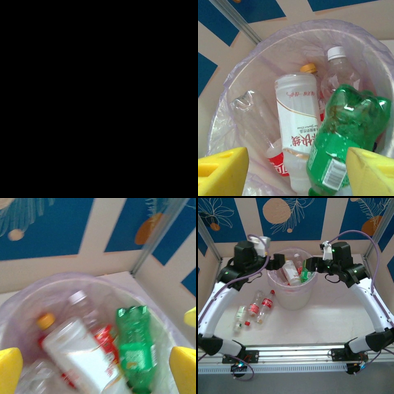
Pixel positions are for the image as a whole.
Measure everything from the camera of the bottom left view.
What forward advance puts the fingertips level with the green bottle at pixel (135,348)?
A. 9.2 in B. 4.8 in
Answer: B. 4.8 in
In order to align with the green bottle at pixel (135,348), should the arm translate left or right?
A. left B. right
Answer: B. right
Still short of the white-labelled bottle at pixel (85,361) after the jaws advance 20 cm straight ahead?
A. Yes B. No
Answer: B. No
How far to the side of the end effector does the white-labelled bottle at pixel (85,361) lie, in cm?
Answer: left by 1.4 cm
